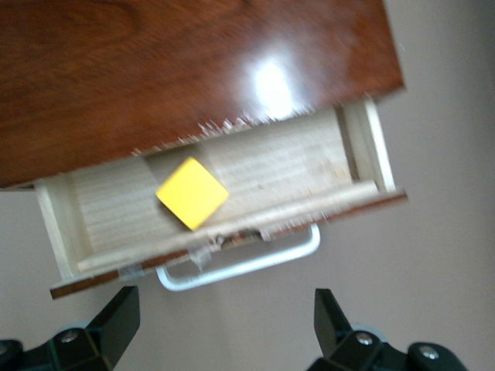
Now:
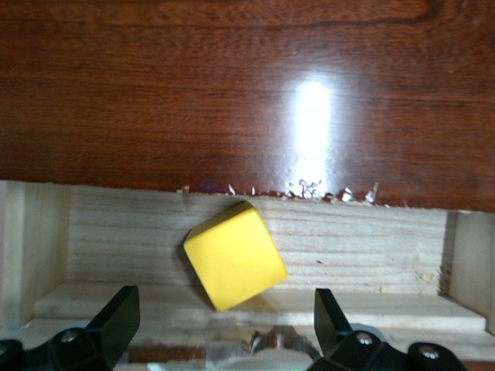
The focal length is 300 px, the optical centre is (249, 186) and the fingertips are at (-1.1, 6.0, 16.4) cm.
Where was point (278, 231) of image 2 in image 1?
[224, 174]
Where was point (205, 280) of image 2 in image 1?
[178, 213]
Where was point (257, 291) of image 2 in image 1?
[214, 209]
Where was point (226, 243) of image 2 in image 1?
[182, 184]
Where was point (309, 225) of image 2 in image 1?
[244, 164]
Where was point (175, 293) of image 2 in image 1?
[167, 235]
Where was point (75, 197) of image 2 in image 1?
[80, 196]
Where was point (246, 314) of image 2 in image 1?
[213, 228]
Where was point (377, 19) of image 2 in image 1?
[215, 19]
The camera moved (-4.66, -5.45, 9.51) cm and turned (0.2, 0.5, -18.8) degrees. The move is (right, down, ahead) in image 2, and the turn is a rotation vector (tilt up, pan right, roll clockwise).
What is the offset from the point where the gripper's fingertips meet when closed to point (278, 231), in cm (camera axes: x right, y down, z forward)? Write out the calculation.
Match in image 1: (224, 174)
Lens distortion: small
With the camera's turn undone = (224, 174) rotated by (-0.2, -0.5, 18.8) degrees = (226, 167)
Disparity in y = 167 − 231 = -64 px
Pixels from centre = 167 − 186 = -19 px
Depth = (focal length × move down − pixels from centre × move ahead) / disparity = (300 × (-5.45) − (-19) × 9.51) / (-64) = (-1635 − (-180.69)) / (-64) = -1454.31 / (-64) = 22.7 cm
Right of the camera = (x − centre x) × depth / focal length = (278 − 249) × 22.7 / 300 = 2.2 cm
Down from the camera = (y − centre y) × depth / focal length = (231 − 186) × 22.7 / 300 = 3.4 cm
From the fingertips = (right, down, depth) − fingertips = (2.2, 3.4, 22.7) − (-1.1, 6.0, 16.4) = (3.3, -2.6, 6.3) cm
Between the fingers? no
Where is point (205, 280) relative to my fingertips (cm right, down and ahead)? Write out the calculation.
Match in image 1: (178, 213)
Lens distortion: small
With the camera's turn undone = (178, 213) rotated by (-0.2, -0.5, 18.8) degrees = (170, 189)
Disparity in y = 189 − 280 = -91 px
Pixels from centre = 189 − 186 = 3 px
Depth = (focal length × move down − pixels from centre × move ahead) / disparity = (300 × (-5.45) − 3 × 9.51) / (-91) = (-1635 − 28.53) / (-91) = -1663.53 / (-91) = 18.3 cm
Right of the camera = (x − centre x) × depth / focal length = (205 − 249) × 18.3 / 300 = -2.7 cm
Down from the camera = (y − centre y) × depth / focal length = (280 − 186) × 18.3 / 300 = 5.7 cm
From the fingertips = (right, down, depth) − fingertips = (-2.7, 5.7, 18.3) − (-1.1, 6.0, 16.4) = (-1.6, -0.3, 1.9) cm
Between the fingers? no
